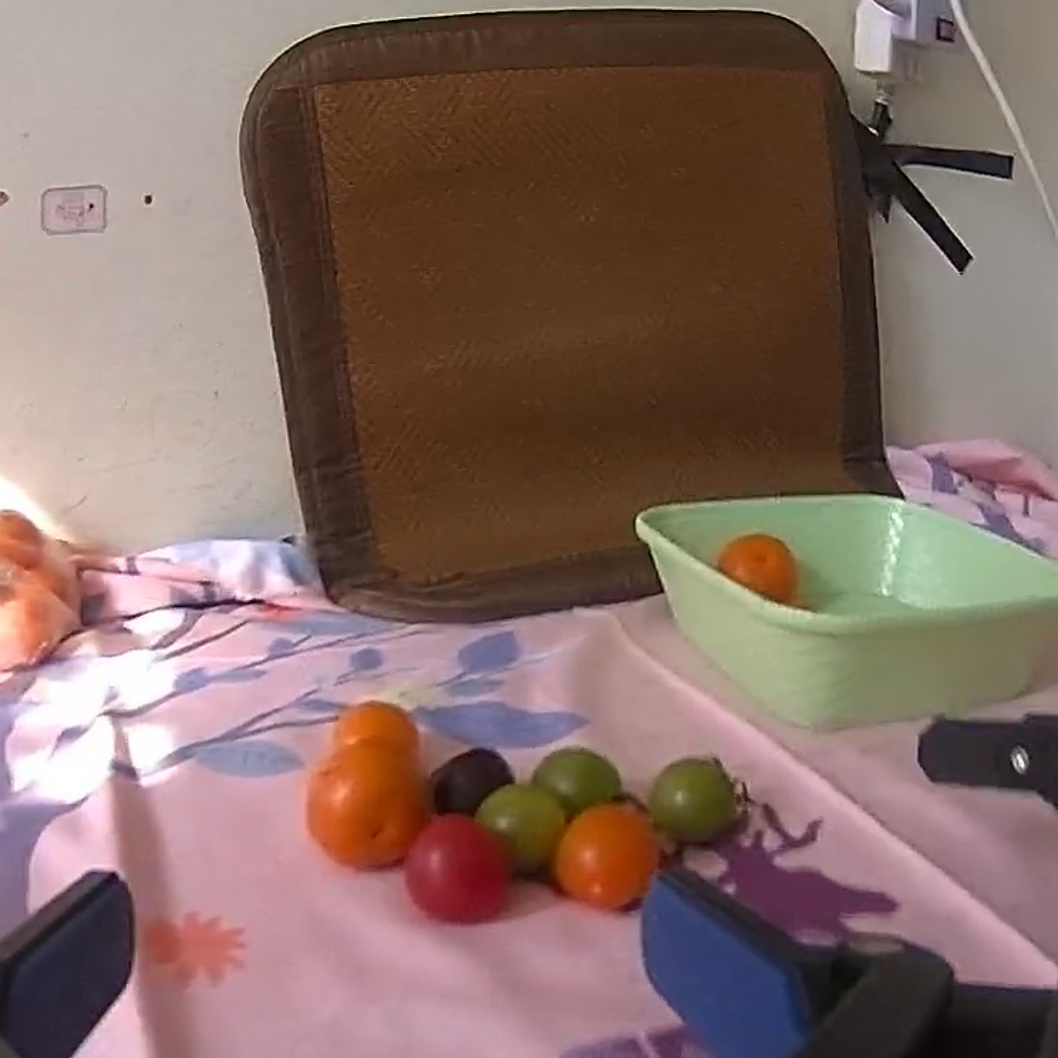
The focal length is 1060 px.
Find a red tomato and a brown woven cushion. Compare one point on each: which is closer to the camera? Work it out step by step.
Red tomato: at (460, 868), depth: about 29.5 cm
Brown woven cushion: at (570, 283), depth: about 57.3 cm
Compare the depths: 29.5 < 57.3
Closer: red tomato
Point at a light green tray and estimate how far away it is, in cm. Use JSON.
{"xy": [926, 617], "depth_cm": 36.6}
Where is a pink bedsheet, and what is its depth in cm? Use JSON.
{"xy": [302, 1028], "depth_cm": 26.2}
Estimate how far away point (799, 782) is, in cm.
36.3
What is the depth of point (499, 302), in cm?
56.8
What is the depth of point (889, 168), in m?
0.609
